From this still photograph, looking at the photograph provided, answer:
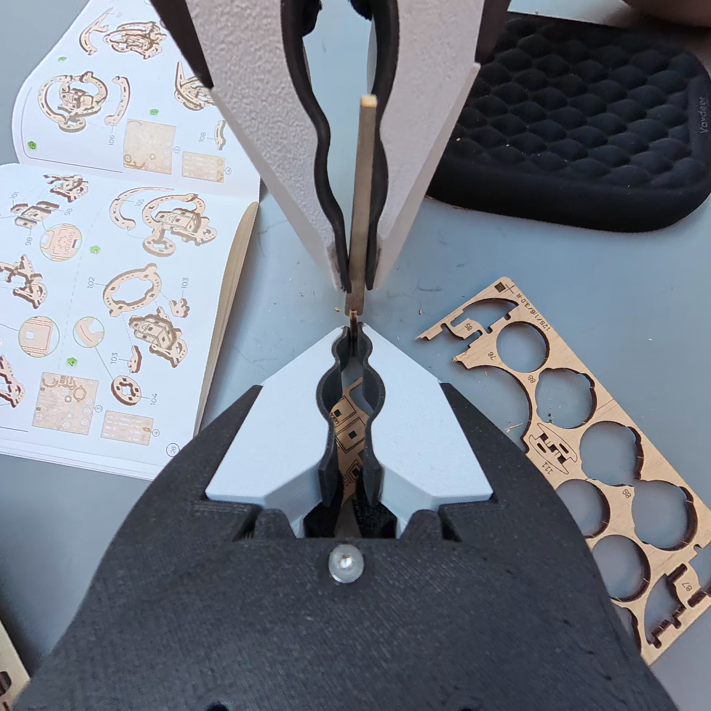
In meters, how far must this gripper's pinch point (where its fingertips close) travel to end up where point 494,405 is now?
0.081

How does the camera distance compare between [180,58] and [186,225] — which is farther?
[180,58]

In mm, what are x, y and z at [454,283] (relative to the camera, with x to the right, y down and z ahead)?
(54, -40, 163)

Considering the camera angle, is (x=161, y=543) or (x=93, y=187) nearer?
(x=161, y=543)

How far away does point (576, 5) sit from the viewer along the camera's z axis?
203mm

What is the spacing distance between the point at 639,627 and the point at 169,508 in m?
0.191

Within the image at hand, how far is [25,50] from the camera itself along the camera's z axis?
0.621ft

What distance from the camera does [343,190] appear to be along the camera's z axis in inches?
6.83

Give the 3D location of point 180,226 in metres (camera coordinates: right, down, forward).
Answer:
(-0.088, -0.065, 0.150)

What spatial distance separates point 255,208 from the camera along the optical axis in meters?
0.167

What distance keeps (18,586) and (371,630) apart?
0.184 metres

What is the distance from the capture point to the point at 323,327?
0.516 ft

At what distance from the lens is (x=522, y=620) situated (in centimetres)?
4.4

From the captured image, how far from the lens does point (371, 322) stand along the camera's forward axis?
0.518ft

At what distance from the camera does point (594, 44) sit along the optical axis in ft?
0.571

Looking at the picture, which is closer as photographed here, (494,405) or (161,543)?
(161,543)

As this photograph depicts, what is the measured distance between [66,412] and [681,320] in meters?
0.316

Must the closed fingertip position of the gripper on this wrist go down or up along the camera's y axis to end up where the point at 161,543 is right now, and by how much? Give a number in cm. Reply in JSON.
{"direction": "down", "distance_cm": 5.0}

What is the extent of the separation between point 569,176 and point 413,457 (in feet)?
0.573

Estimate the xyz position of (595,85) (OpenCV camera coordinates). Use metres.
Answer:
(0.137, -0.154, 0.170)

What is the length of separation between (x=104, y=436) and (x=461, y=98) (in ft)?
0.623

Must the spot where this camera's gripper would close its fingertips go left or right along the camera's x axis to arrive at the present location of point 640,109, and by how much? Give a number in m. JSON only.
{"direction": "right", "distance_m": 0.160}

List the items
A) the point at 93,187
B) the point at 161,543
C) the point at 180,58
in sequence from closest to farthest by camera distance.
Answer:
the point at 161,543 → the point at 93,187 → the point at 180,58

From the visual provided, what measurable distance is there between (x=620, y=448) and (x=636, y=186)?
13.5cm

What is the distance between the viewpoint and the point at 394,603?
4.5 centimetres

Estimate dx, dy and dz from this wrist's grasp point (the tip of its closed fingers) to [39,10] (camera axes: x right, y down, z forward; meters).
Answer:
(-0.207, -0.212, 0.043)

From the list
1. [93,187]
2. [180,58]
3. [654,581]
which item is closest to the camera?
[654,581]
